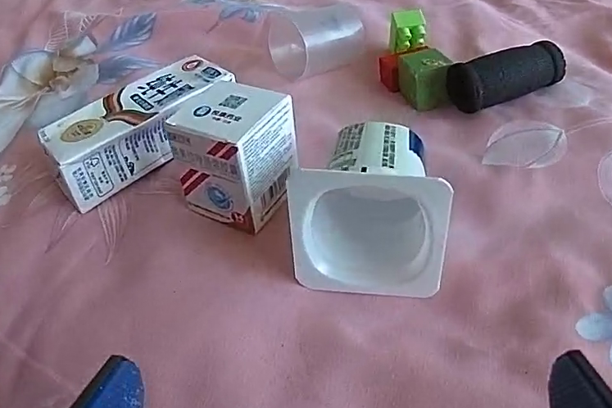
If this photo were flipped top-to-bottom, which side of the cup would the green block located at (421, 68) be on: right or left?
right
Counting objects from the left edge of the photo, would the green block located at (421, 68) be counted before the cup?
no
